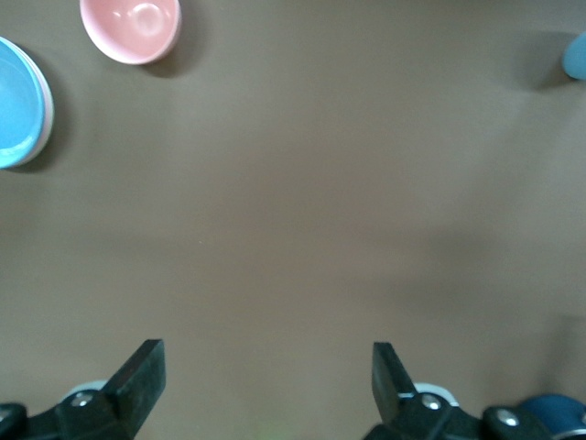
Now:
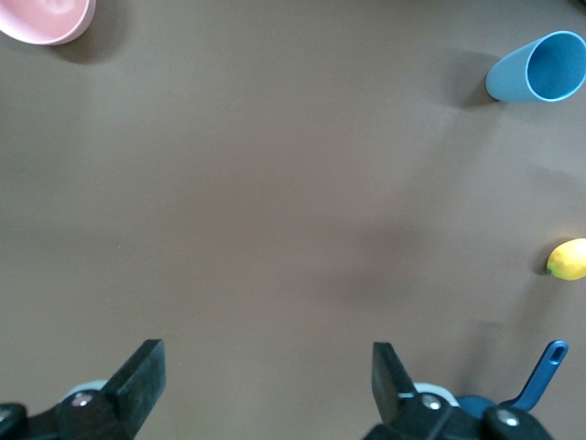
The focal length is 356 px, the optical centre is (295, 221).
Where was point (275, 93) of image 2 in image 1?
[342, 90]
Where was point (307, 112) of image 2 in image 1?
[373, 106]
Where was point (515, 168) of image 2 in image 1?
out of view
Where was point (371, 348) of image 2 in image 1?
[443, 340]
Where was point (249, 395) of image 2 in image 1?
[321, 384]
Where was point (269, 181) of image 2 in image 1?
[338, 176]
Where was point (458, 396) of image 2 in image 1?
[540, 394]
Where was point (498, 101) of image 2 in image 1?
[577, 80]
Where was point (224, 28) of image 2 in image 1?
[293, 34]
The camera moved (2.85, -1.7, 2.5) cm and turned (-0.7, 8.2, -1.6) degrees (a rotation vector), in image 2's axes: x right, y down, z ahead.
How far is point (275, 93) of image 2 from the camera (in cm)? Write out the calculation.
Same point in image 1: (342, 90)
Lens distortion: small
With the camera's turn undone = (342, 90) rotated by (0.7, -8.2, 1.6) degrees = (295, 87)
Shift in x = 295 - 275 = 20 px
Pixels from centre = 295 - 295 = 0 px
Depth = (focal length × move right - pixels from centre × move ahead) / shift = (356 × 2.85 - 0 × 2.5) / 20 = (1014.6 - 0) / 20 = 1014.6 / 20 = 50.7 cm
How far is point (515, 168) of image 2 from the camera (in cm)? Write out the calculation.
Same point in image 1: out of view, so can't triangulate
Depth ≈ 55.2 cm
